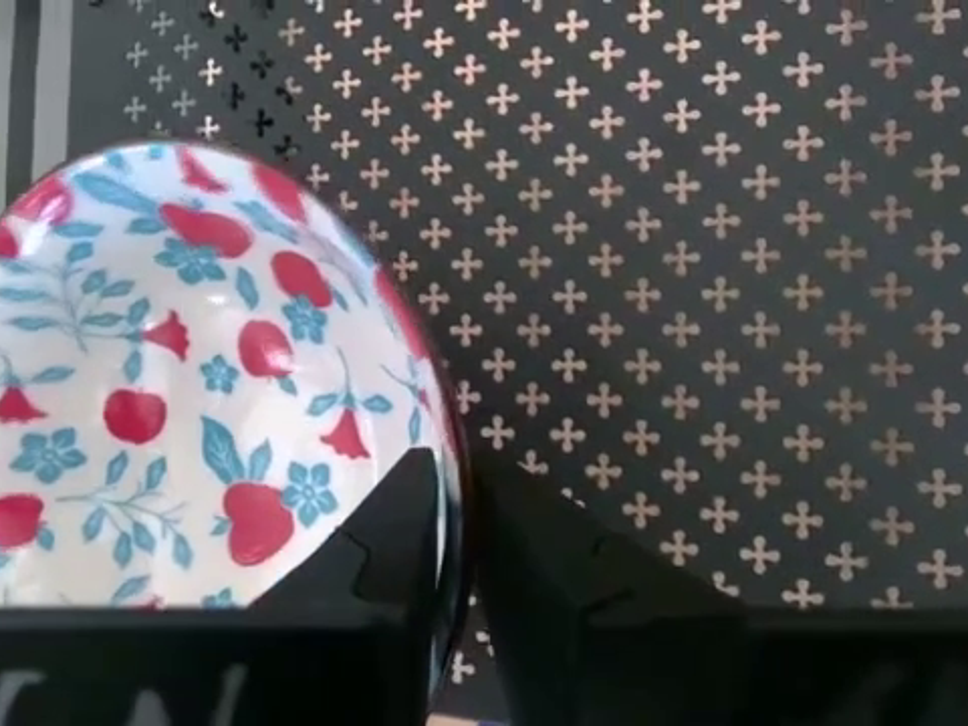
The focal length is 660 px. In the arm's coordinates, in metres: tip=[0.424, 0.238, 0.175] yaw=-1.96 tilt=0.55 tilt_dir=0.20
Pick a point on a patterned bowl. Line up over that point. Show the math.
Patterned bowl: at (188, 380)
Spot straight below the gripper: (502, 471)
Offset right in the image: about -0.069 m
Offset up in the image: about 0.021 m
Image right, in the arm's axes = (cos(yaw), sin(yaw)) = (cos(-1.96), sin(-1.96)) = (-0.379, -0.925)
Image up, in the arm's axes = (-sin(yaw), cos(yaw)) = (0.925, -0.379)
Move = offset right * image right + offset up * image up = -0.069 * (-0.379, -0.925) + 0.021 * (0.925, -0.379) = (0.046, 0.056) m
Goal = tip + move = (0.424, 0.238) + (0.046, 0.056) = (0.470, 0.294) m
Length of the move = sqrt(0.046^2 + 0.056^2) = 0.072 m
Already lined up (within 0.02 m)? 0.072 >= 0.02, so no
